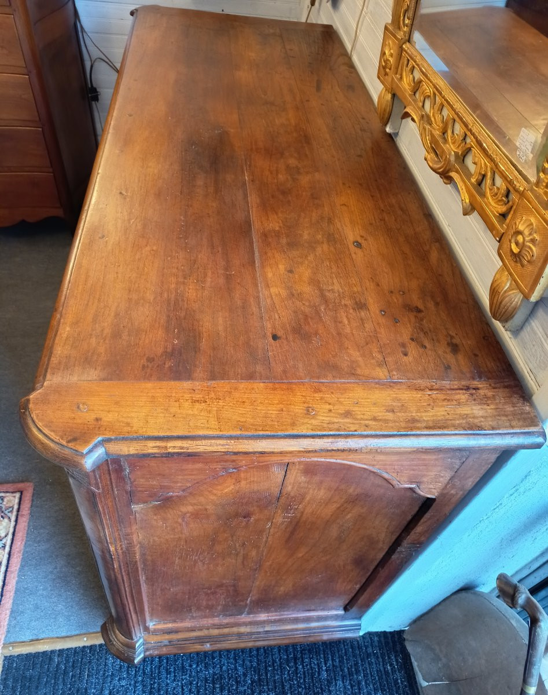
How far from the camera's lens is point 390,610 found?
41.9 inches

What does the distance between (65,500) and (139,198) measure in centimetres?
89

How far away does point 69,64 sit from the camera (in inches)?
71.2

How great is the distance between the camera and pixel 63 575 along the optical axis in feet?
3.91

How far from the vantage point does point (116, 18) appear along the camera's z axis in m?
1.95

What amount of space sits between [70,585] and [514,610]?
0.98 meters

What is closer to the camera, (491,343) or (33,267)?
(491,343)

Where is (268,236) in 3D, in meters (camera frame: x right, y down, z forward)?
(-0.01, -0.17, 0.76)

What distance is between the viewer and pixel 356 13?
127 cm

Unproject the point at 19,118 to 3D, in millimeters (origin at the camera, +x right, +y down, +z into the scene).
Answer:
(-823, -742, 1622)

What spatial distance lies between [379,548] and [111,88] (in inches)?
84.4

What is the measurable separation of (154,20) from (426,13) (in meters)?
0.84

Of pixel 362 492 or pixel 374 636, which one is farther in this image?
pixel 374 636

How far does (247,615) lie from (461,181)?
923mm

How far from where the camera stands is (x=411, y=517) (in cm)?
75

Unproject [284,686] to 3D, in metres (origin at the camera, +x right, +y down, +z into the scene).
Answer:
(0.02, 0.74, 1.09)

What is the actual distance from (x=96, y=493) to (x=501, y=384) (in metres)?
0.51

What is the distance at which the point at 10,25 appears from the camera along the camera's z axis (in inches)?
56.3

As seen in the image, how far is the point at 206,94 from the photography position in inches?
42.4

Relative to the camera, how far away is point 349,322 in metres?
0.65

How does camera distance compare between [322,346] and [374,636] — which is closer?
[322,346]

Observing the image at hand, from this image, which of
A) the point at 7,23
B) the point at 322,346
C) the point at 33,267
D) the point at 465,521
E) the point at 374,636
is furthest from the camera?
the point at 33,267

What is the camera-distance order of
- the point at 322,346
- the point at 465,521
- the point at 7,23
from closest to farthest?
1. the point at 322,346
2. the point at 465,521
3. the point at 7,23
